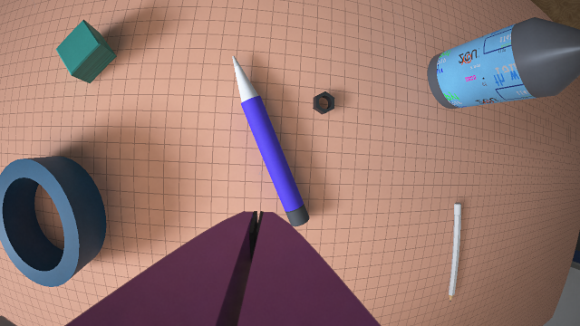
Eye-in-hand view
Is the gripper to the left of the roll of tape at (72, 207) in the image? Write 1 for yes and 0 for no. 0
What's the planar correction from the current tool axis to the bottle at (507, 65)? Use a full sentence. To point right at the bottle at (507, 65), I need to shift 174 mm to the right and 79 mm up.
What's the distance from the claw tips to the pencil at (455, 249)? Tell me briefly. The pencil at (455, 249) sits 263 mm from the gripper's fingertips.
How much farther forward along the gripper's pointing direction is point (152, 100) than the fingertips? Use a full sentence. The approach-axis offset between the TCP and point (152, 100) is 111 mm.
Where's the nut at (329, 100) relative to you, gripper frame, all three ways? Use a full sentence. To land the fingertips on the nut at (329, 100), translate the gripper 45 mm to the right, 36 mm up and 132 mm forward.
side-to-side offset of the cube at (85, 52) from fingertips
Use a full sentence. Seen from the wrist camera, the cube at (85, 52) is offset from the fingertips by 141 mm to the left.
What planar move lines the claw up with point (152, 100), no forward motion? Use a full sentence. For a straight-on approach to point (152, 100), shift the end effector 98 mm to the left and 43 mm up.
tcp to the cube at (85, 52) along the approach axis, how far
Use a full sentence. Moving straight along its axis, the tool tip reaches the level of the cube at (85, 52) after 80 mm.
